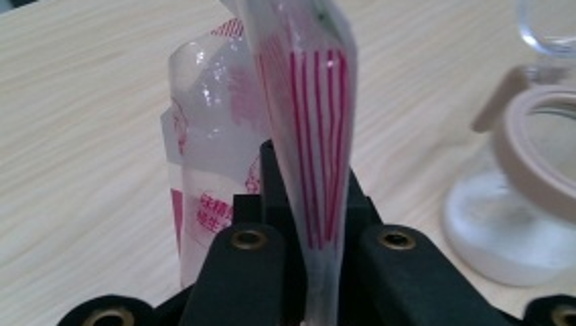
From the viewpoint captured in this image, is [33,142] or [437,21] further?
[437,21]

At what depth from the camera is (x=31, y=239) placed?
10.15 inches

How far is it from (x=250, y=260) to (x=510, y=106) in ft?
0.670

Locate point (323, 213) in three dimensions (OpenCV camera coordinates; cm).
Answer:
(0.6, 0.9, 7.8)

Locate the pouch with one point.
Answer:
[299,102]

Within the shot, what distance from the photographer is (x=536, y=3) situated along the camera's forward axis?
0.218 meters

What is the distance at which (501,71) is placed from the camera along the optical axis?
1.287ft

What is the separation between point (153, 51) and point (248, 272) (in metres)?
0.340

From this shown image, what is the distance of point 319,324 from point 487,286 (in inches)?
8.91

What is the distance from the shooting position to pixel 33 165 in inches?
11.45

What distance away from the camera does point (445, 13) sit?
440 mm

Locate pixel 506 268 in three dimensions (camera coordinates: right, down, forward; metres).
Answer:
(0.124, 0.060, 0.255)

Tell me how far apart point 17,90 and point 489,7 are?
17.43 inches

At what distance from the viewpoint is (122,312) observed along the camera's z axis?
2.36 inches

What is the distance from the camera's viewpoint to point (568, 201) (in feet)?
0.656

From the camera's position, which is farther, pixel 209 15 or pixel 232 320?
pixel 209 15

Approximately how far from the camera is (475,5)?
0.455 metres

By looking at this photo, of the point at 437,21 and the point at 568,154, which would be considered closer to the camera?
the point at 568,154
